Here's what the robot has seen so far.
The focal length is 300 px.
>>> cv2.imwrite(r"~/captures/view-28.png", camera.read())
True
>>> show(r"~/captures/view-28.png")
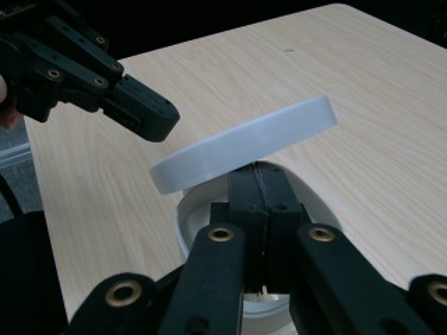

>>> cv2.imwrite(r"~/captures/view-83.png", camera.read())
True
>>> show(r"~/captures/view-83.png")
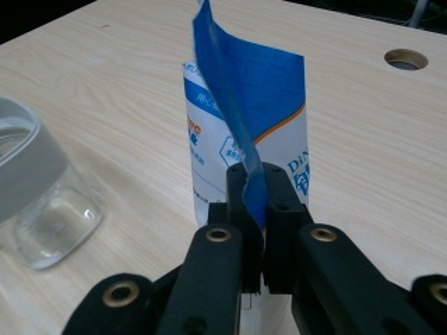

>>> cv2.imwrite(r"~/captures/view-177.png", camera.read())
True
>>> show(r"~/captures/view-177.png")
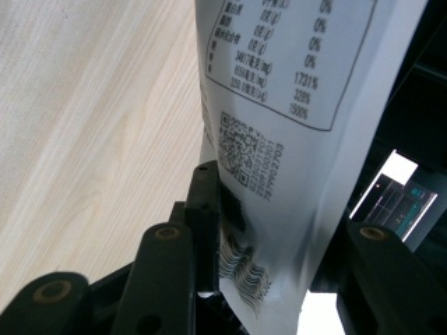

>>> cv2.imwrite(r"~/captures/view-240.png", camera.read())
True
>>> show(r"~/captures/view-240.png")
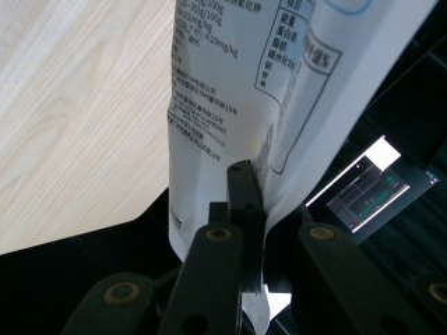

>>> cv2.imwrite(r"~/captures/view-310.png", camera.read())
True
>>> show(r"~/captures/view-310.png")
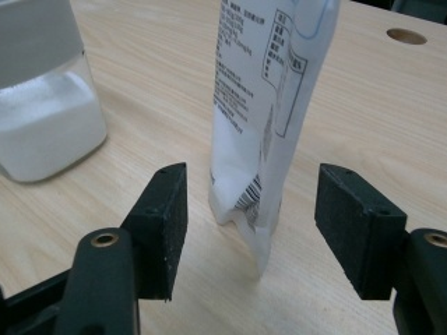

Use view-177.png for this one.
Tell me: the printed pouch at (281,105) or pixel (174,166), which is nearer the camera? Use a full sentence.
Measured from the camera, the closer of the printed pouch at (281,105) and pixel (174,166) is the printed pouch at (281,105).

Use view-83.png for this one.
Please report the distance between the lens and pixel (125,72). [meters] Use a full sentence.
The distance between the lens and pixel (125,72) is 0.408 m.

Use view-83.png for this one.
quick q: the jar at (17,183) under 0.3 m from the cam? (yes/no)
yes

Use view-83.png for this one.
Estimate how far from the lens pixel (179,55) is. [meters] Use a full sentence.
Pixel (179,55) is at a depth of 0.422 m.

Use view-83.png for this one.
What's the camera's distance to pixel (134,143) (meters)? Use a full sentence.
The picture puts pixel (134,143) at a depth of 0.316 m.

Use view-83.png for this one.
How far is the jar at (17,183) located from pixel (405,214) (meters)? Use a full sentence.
A straight line from the jar at (17,183) to pixel (405,214) would be 0.273 m long.

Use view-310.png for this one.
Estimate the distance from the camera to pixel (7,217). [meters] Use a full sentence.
The camera sees pixel (7,217) at a depth of 0.173 m.

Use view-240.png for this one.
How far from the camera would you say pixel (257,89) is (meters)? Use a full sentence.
The distance between the camera and pixel (257,89) comes out to 0.094 m.

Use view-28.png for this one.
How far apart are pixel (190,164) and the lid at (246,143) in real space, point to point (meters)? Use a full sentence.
As the crow flies, pixel (190,164) to the lid at (246,143) is 0.018 m.

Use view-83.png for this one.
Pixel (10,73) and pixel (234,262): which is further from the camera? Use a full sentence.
As for pixel (10,73) and pixel (234,262), the farther away is pixel (10,73).

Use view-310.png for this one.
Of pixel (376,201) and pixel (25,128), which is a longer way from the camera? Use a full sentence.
When pixel (376,201) and pixel (25,128) are compared by camera distance, the farther is pixel (25,128).

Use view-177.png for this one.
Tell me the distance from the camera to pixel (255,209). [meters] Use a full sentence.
Relative to the camera, pixel (255,209) sits at a depth of 0.083 m.

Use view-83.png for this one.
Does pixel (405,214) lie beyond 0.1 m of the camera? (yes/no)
yes

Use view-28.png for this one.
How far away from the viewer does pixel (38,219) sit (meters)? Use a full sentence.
The camera is separated from pixel (38,219) by 0.354 m.

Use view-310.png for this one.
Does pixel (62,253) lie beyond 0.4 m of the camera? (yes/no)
no

